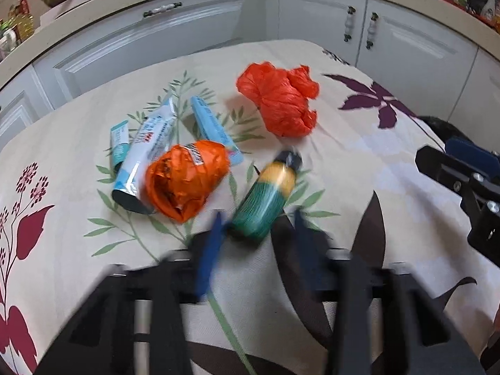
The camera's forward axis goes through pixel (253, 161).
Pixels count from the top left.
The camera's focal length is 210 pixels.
x, y, z in centimetres of the orange wrapper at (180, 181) relative to the camera (x right, y up, z forward)?

-4.3, -1.1, 11.3

Could you estimate the x, y, z coordinates of the small green bottle relative to the camera? I'd like them in centimetres, and the axes are x right, y up, z forward.

0.4, -2.2, 11.8

